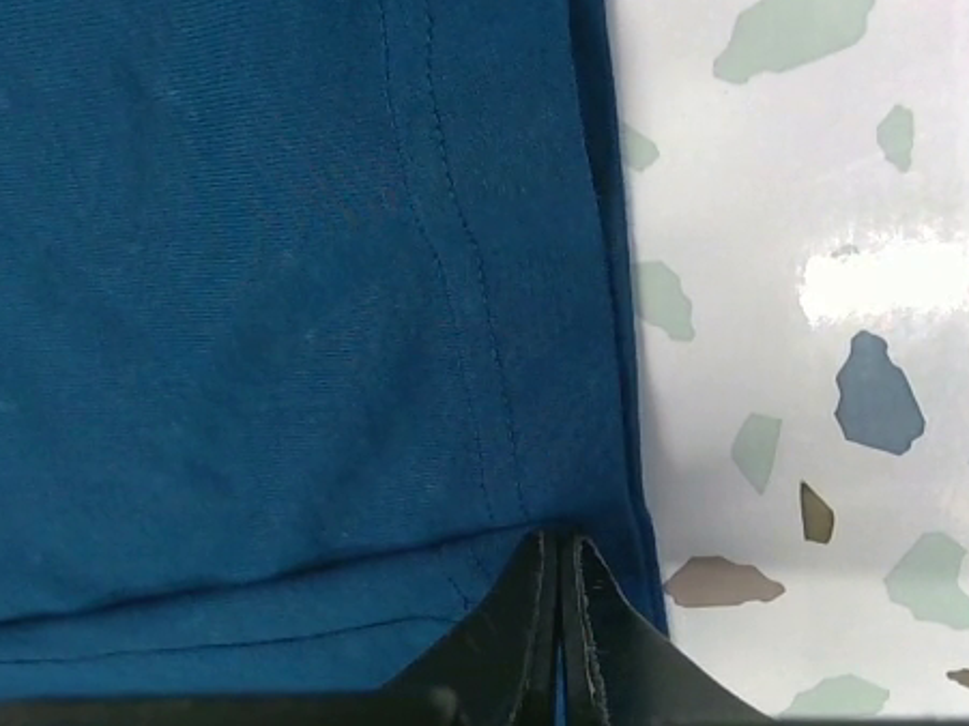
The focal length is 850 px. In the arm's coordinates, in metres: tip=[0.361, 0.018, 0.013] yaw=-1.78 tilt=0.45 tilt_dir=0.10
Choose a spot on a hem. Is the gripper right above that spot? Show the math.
Hem: at (529, 248)
Going straight down, the gripper lands at: (562, 545)
Error right in the picture ≈ -0.003 m
Error up in the picture ≈ 0.054 m
Picture right, in the arm's axes = (cos(yaw), sin(yaw)) = (cos(-1.78), sin(-1.78)) = (-0.208, -0.978)
Picture up, in the arm's axes = (-sin(yaw), cos(yaw)) = (0.978, -0.208)
Move = error right · picture right + error up · picture up = -0.003 · (-0.208, -0.978) + 0.054 · (0.978, -0.208) = (0.053, -0.008) m
Target = tip + move = (0.361, 0.018) + (0.053, -0.008) = (0.414, 0.010) m
Length of the move = √(0.053² + (-0.008)²) = 0.054 m
Lined up (within 0.02 m)? 0.054 ≥ 0.02, so no
